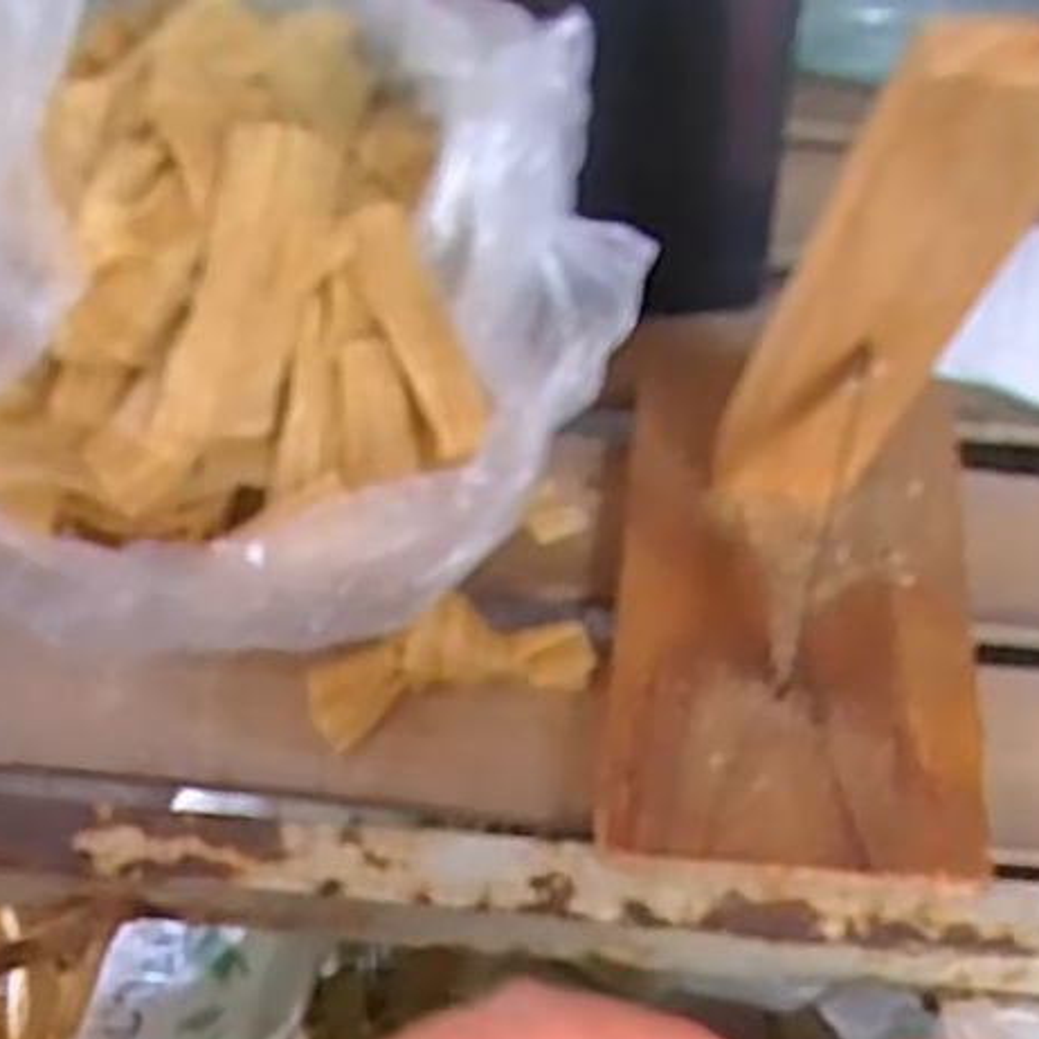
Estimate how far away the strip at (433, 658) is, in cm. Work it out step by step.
Edge pixels: (306, 699), (584, 625)
Actual span ≈ 8.1 cm
Span in the image = √((584 − 306)² + (699 − 625)²) = 288 px
Focal length ≈ 1430 px
Distance from the camera = focal length × actual span / span in the image = 1430 × 8.1 / 288 = 40.2 cm
